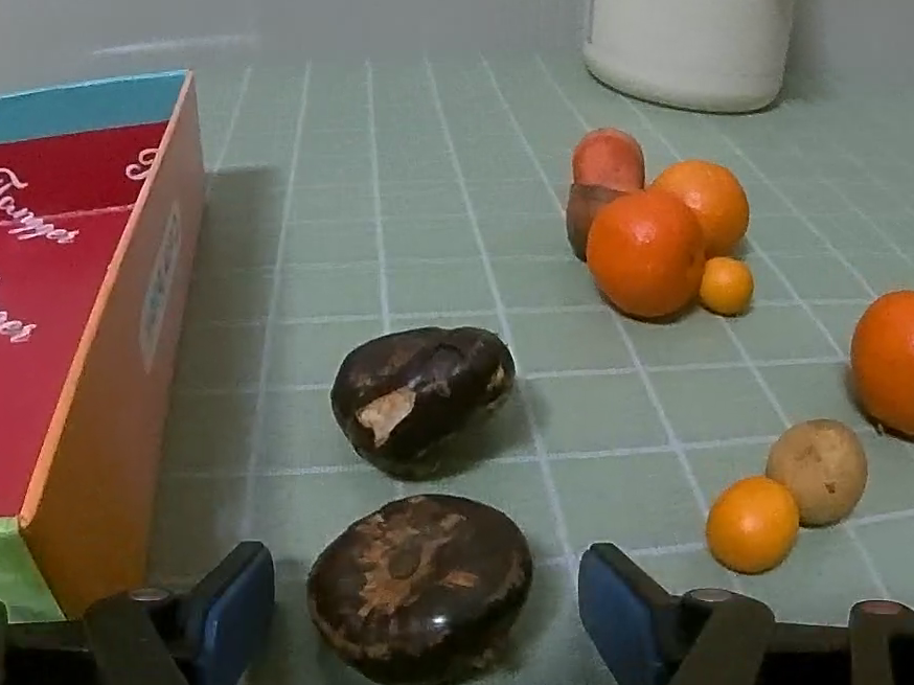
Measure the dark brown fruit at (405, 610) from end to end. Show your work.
True size ≈ 3.8 cm
Endpoints: (373, 680), (458, 497)
Apparent size = sqrt((458 - 373)^2 + (680 - 497)^2) = 202 px
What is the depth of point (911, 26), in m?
0.500
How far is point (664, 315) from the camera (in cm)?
24.4
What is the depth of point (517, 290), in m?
0.261
